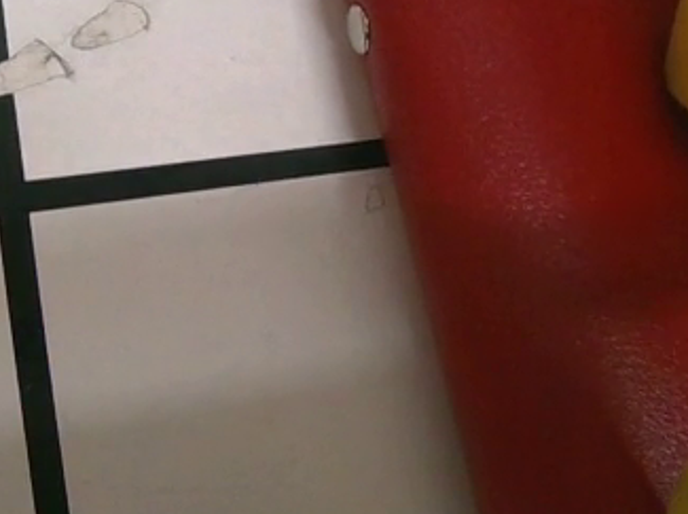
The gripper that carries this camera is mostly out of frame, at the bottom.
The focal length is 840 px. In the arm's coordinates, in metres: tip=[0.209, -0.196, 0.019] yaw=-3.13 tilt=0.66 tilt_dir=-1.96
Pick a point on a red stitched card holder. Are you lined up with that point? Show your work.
Red stitched card holder: at (627, 335)
Where the gripper would land if lowered vertically: (229, 474)
Gap right in the image ≈ 0.045 m
Gap up in the image ≈ 0.017 m
Image right, in the arm's axes = (cos(yaw), sin(yaw)) = (cos(-3.13), sin(-3.13)) = (-1.000, -0.012)
Image up, in the arm's axes = (-sin(yaw), cos(yaw)) = (0.012, -1.000)
Move = gap right × image right + gap up × image up = 0.045 × (-1.000, -0.012) + 0.017 × (0.012, -1.000) = (-0.045, -0.018) m
New position = tip + move = (0.209, -0.196) + (-0.045, -0.018) = (0.164, -0.214) m
Length of the move = √((-0.045)² + (-0.018)²) = 0.048 m
Lined up (within 0.02 m)? 0.048 ≥ 0.02, so no
